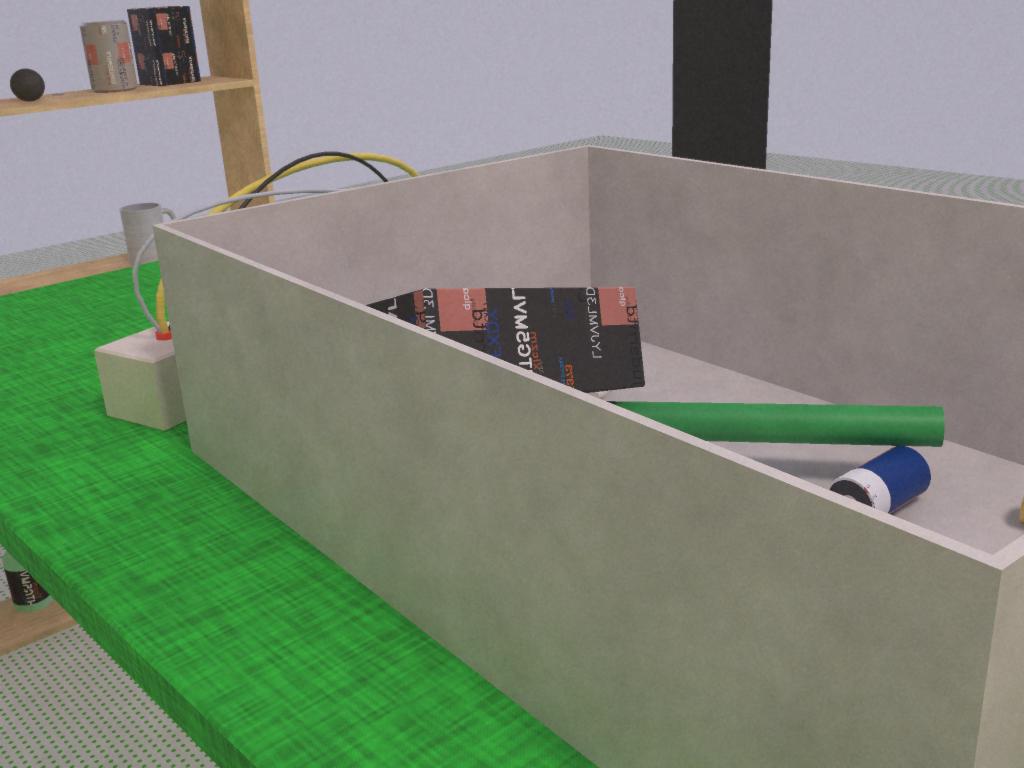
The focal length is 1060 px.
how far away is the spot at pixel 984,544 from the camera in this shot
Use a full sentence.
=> The camera's distance to the spot at pixel 984,544 comes out to 60 cm.
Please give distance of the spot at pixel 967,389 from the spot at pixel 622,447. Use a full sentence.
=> The distance of the spot at pixel 967,389 from the spot at pixel 622,447 is about 42 cm.
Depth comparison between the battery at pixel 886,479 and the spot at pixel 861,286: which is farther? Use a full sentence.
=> Between the battery at pixel 886,479 and the spot at pixel 861,286, the more distant from the lens is the spot at pixel 861,286.
